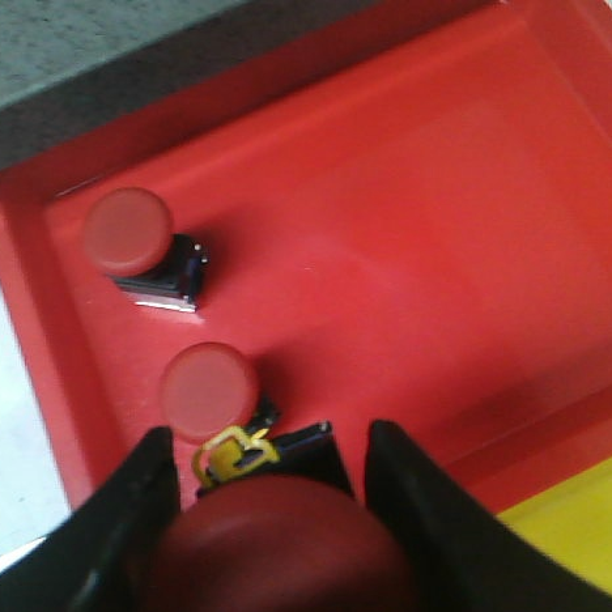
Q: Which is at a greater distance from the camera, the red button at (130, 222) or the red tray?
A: red tray
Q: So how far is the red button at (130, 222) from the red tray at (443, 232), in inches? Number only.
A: 6.2
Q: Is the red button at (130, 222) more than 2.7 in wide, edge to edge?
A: No.
